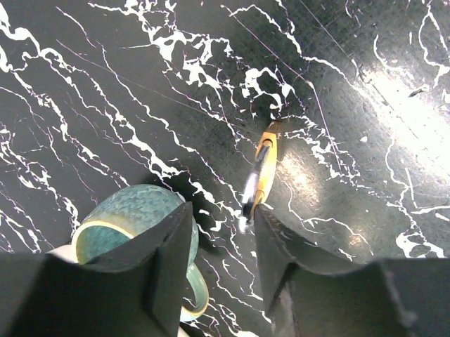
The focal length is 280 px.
the teal mug at pixel (135, 208) side relative to gripper (left/right): left
gripper approach offset of the teal mug at pixel (135, 208): 1.7in
